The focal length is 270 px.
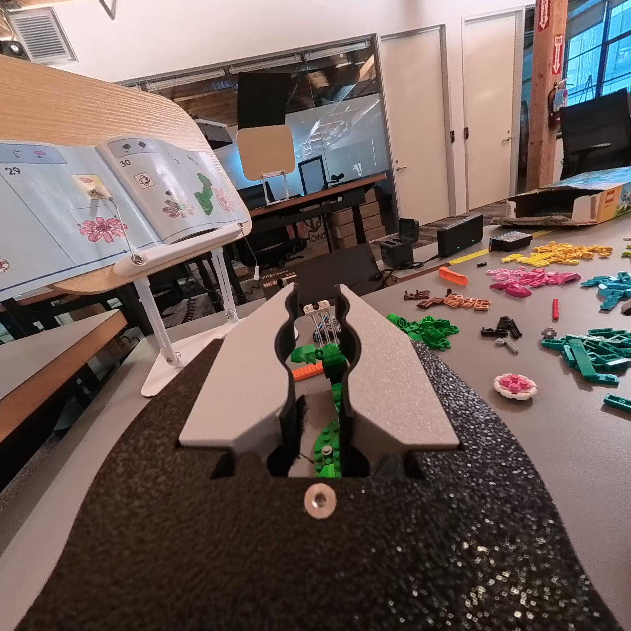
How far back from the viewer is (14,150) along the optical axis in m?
0.242

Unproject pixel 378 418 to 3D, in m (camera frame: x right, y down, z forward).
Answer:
(0.016, 0.026, 0.069)

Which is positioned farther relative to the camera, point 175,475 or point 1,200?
point 1,200

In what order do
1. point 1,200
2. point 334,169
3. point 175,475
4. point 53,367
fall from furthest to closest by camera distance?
point 334,169, point 53,367, point 1,200, point 175,475

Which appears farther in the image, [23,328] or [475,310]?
[23,328]

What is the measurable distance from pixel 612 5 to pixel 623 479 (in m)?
6.914

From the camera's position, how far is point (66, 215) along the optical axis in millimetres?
259

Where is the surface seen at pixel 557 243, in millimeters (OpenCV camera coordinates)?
(430, -129, 473)

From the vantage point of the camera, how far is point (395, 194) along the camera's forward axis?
394.2 centimetres

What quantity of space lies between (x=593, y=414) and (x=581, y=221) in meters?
0.531

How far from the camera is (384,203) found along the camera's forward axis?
13.407ft

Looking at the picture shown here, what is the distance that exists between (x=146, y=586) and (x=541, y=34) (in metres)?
4.313

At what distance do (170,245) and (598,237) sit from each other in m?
0.674

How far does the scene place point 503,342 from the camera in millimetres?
271

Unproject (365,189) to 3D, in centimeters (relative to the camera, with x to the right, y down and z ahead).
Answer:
(34.4, -86.1, 181.9)

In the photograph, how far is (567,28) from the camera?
394.8 cm

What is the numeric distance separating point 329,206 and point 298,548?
1769 mm

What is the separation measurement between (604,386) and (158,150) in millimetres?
515

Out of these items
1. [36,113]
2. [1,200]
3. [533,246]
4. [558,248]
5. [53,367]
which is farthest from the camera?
[533,246]

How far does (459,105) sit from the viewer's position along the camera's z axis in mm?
3779

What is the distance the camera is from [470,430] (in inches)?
2.60

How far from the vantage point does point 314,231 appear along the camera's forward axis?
4.051 meters

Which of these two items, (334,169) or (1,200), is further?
(334,169)
